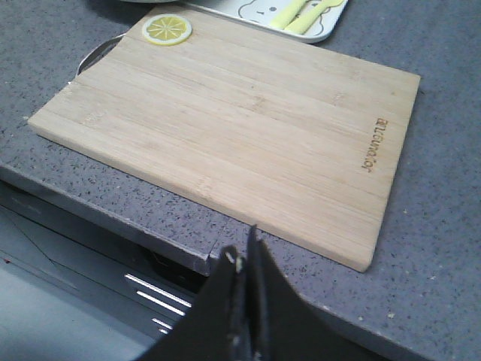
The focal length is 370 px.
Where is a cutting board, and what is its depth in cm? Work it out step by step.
Position in the image: (278, 131)
Endpoints: (107, 55), (393, 175)
Size in pixels = sqrt((393 - 107)**2 + (175 - 55)**2) = 310 px
True size ~ 31.6 cm
Distance from the camera = focal length * true size / size in pixels = 370 * 31.6 / 310 = 37.7 cm
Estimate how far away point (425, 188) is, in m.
0.334
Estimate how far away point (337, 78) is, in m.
0.395
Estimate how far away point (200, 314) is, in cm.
7.6
